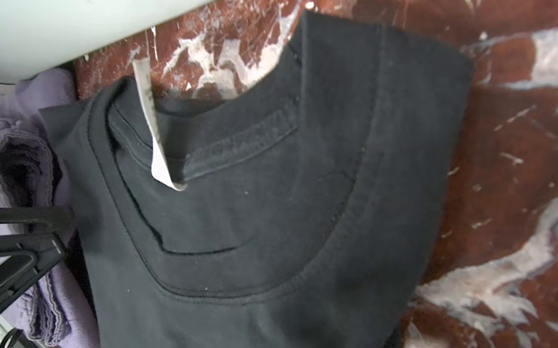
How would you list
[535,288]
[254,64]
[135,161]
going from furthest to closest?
[135,161] > [254,64] > [535,288]

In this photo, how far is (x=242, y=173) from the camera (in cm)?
11.4

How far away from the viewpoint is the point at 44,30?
0.541 feet

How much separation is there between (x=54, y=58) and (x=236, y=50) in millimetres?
130

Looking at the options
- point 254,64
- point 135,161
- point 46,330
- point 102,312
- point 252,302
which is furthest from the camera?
point 46,330

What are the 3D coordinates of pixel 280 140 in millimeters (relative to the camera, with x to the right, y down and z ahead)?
(1, -10, 101)

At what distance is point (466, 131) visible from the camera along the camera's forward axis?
87 millimetres

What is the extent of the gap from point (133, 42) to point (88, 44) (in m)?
0.03

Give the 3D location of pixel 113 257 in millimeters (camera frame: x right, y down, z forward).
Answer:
(-104, 52, 207)

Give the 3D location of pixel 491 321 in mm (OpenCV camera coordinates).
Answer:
(67, 44, 82)

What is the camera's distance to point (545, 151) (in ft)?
0.24

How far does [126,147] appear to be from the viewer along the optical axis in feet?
0.58

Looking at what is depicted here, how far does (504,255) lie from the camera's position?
0.263 feet

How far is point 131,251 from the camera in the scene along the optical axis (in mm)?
189

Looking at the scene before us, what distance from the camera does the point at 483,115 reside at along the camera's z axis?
0.08m

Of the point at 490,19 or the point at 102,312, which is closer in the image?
the point at 490,19

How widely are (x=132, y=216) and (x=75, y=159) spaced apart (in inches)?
2.71

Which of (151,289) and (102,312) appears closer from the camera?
(151,289)

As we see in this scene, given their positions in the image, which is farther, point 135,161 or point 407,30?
point 135,161

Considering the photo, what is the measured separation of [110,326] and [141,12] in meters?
0.19

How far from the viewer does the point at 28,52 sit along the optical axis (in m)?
0.20
